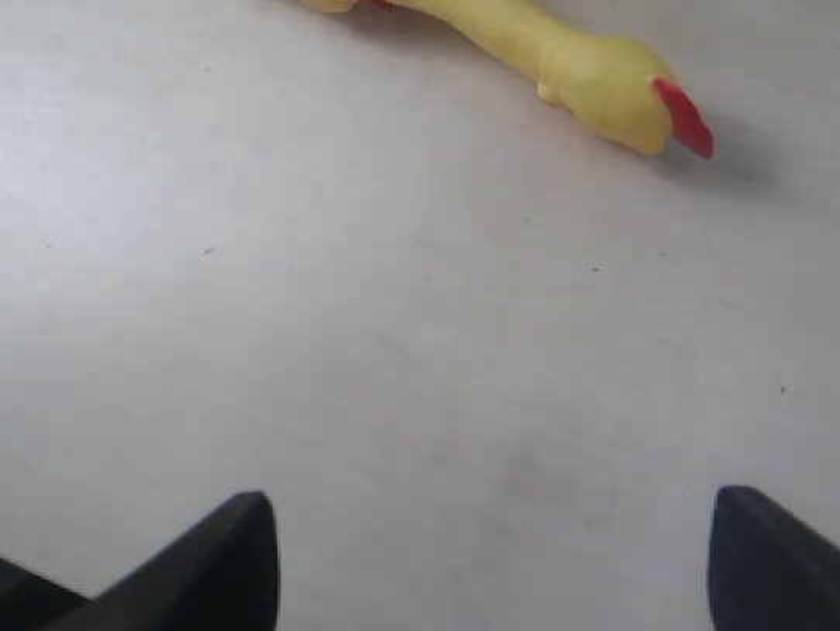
**Question:** distance from camera to the large yellow rubber chicken? Answer in centimetres. Number only.
**Answer:** 29.1

**Question:** In the image from the wrist camera, what shift lines the gripper up on the large yellow rubber chicken? Answer in centimetres.
**Answer:** 4.8 to the right, then 6.3 up

